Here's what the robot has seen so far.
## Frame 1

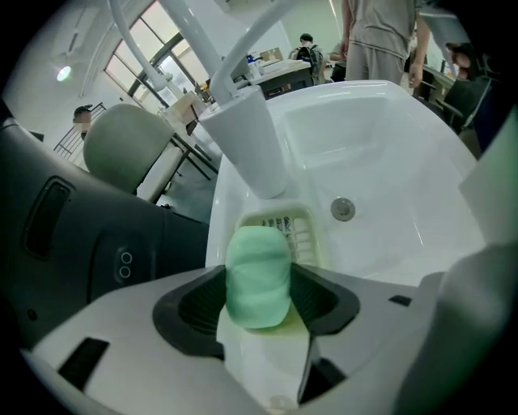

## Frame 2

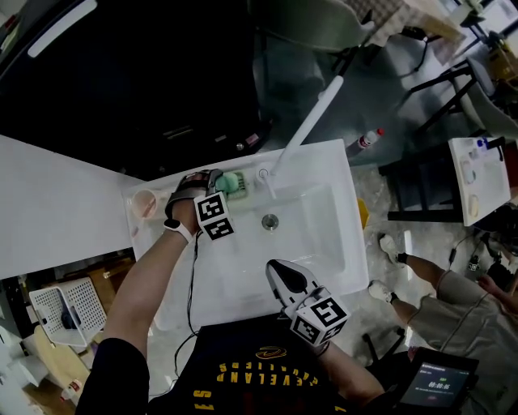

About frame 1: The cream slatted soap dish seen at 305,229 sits 115 mm from the camera.
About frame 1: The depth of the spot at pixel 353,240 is 223 mm.
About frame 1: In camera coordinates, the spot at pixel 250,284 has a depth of 98 mm.
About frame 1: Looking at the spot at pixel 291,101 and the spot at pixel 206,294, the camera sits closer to the spot at pixel 206,294.
